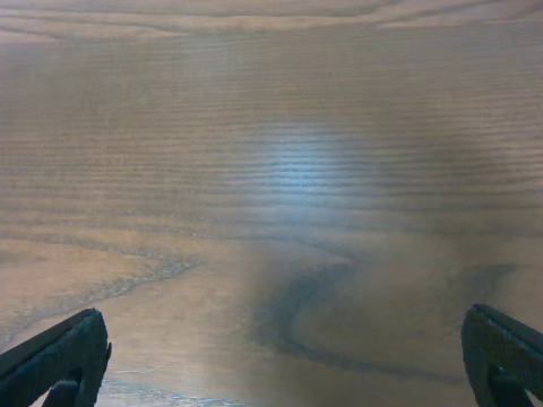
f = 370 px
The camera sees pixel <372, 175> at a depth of 0.210 m.
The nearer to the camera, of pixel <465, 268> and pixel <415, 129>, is pixel <465, 268>.
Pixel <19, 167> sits 0.234 m from the camera.
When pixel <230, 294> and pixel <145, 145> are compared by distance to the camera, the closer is pixel <230, 294>.
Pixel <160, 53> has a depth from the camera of 0.272 m.
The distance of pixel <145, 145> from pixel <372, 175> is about 0.142 m.
